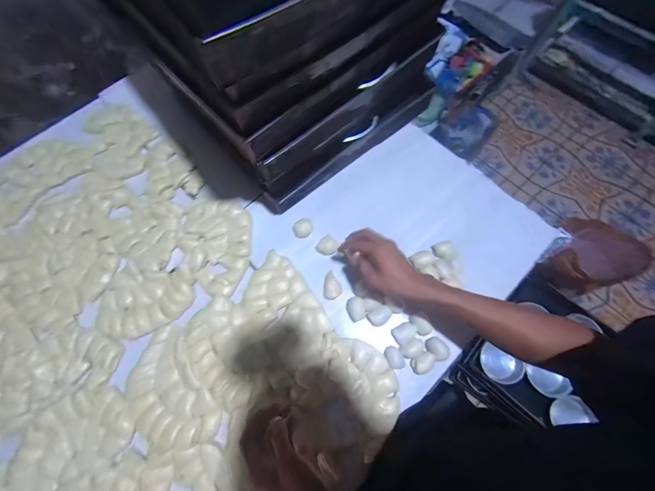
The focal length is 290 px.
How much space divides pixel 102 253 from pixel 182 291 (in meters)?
0.186

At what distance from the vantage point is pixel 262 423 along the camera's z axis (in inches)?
15.03

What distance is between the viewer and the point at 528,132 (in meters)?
1.833

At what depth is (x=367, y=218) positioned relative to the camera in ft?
2.423

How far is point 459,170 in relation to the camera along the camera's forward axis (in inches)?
25.41

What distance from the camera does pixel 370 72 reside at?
522 mm

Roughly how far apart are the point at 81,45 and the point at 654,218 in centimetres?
267.3

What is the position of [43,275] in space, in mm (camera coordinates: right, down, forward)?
(-544, 57, 550)

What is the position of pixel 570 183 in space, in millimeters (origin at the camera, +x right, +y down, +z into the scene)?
(1396, -359, 1652)

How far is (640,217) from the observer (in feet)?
5.052

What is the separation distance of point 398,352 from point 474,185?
0.396m

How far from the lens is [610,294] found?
55.21 inches

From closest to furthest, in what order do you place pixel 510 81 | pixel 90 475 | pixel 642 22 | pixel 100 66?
pixel 90 475, pixel 100 66, pixel 642 22, pixel 510 81

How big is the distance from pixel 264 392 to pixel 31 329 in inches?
17.43

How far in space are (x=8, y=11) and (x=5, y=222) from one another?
2.198 ft

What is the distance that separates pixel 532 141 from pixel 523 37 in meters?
0.912

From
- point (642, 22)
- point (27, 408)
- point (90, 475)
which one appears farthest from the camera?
point (642, 22)

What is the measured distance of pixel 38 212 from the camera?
0.592 m

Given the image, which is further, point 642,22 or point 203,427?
point 642,22

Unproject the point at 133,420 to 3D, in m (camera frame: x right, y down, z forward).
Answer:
(-0.323, 0.291, 0.478)

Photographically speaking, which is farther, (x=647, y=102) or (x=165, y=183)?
(x=647, y=102)

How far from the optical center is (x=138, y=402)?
489 mm

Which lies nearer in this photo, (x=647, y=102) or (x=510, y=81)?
(x=647, y=102)
